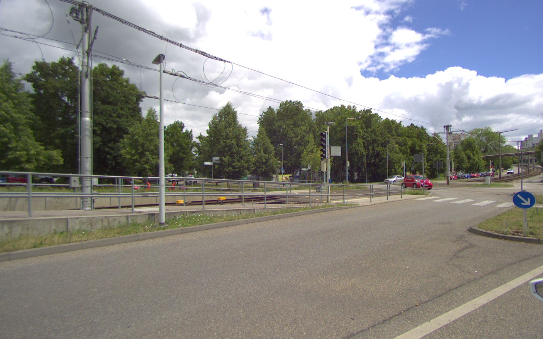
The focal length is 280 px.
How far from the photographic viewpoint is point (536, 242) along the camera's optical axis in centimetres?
597

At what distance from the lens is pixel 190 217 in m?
7.53

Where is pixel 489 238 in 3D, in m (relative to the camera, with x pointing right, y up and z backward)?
(4.99, -1.48, -6.43)

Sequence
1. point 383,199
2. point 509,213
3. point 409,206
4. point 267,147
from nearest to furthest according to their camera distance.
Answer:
point 509,213 → point 409,206 → point 383,199 → point 267,147

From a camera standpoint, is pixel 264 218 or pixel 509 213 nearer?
pixel 264 218

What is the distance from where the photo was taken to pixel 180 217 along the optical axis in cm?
744

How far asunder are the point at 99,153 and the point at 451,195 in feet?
96.1

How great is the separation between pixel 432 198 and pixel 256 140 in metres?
27.2

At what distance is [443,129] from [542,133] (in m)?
23.6

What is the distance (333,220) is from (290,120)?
6634 centimetres

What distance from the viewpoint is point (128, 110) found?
29.9m

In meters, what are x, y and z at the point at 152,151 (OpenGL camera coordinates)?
(-10.88, 1.70, -24.91)

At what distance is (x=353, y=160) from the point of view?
58.4 m

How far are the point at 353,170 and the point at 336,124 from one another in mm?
12981

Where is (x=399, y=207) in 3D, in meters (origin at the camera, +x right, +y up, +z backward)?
(5.28, -1.45, -11.67)

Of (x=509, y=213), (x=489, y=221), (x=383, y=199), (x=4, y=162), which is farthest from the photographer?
(x=4, y=162)

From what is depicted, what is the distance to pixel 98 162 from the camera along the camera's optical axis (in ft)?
93.3

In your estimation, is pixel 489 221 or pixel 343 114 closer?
pixel 489 221

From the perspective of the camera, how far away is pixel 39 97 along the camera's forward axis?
2680 centimetres

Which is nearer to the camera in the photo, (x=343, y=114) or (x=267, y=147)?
(x=267, y=147)

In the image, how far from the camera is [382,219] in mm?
8822

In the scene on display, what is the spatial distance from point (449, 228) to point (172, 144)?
3246cm

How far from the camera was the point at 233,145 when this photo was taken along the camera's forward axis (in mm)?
29428
